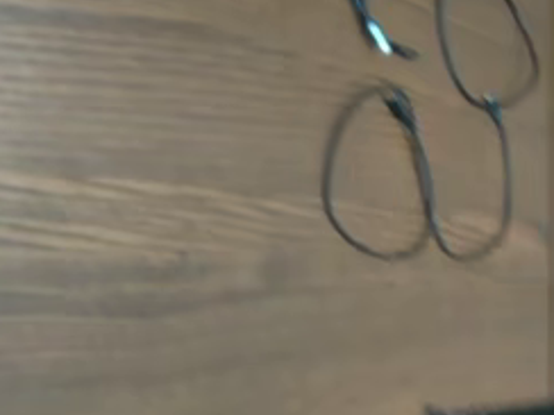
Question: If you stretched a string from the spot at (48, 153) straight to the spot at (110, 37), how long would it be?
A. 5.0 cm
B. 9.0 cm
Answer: B. 9.0 cm

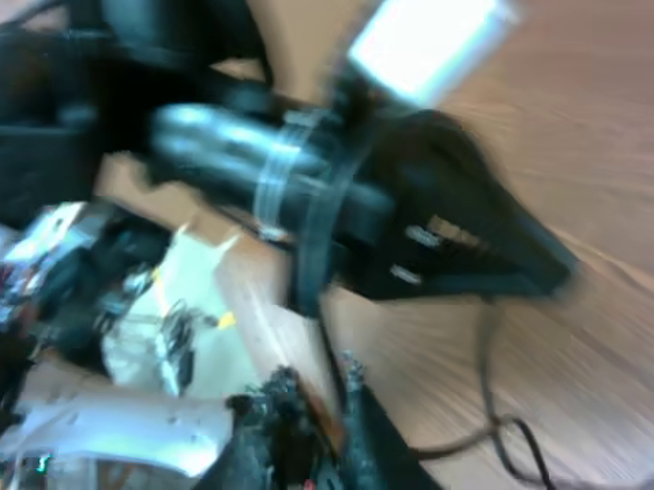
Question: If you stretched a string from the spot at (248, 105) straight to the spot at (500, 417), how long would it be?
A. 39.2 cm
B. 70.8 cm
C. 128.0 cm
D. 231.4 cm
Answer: A. 39.2 cm

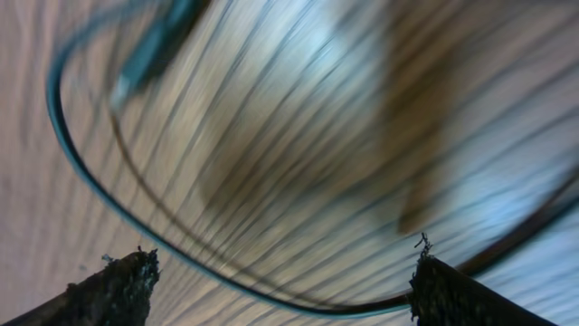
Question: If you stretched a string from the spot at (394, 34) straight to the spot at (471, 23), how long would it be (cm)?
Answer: 1.9 cm

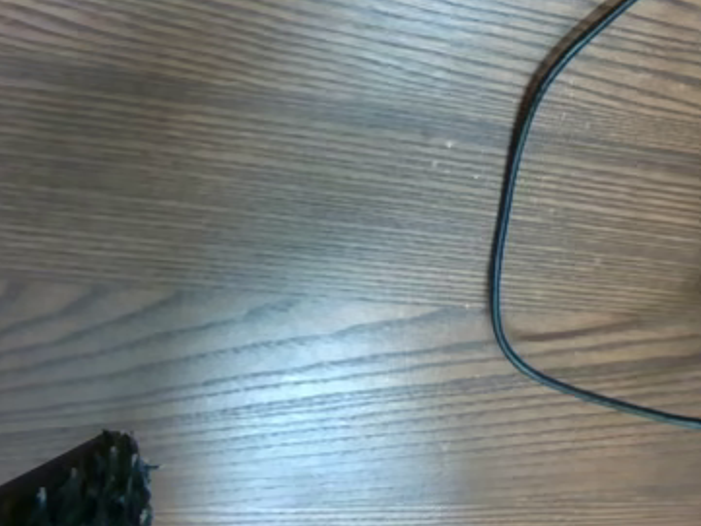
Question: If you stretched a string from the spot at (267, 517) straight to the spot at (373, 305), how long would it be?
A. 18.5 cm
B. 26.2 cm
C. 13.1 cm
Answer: C. 13.1 cm

